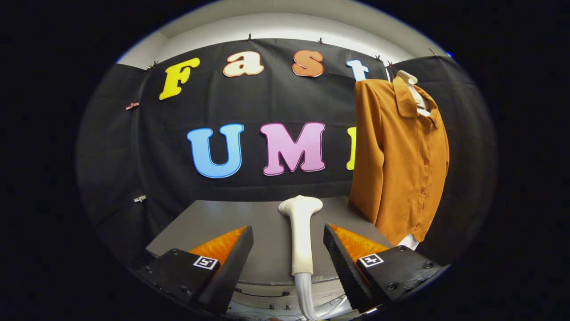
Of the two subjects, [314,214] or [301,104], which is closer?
[314,214]

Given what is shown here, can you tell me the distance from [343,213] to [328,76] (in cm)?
85.9

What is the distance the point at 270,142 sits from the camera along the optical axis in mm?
733

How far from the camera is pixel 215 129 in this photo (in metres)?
0.663

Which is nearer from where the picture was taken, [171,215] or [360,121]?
[360,121]

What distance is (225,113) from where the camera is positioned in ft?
2.157

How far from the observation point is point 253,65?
615mm

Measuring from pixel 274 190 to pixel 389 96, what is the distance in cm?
72.1

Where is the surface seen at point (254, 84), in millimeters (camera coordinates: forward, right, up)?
(652, -177, 500)

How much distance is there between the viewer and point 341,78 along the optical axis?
0.721m

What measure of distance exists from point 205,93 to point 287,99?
1.477 feet

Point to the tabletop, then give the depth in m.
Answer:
[213, 223], 0.313 m

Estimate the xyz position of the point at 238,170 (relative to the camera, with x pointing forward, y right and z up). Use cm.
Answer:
(73.5, -26.2, -2.2)

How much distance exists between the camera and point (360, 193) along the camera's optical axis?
34.1 cm

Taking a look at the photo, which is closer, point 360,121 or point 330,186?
point 360,121

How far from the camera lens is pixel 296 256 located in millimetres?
179

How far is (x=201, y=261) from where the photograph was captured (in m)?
0.060

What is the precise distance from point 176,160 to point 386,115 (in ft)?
3.075
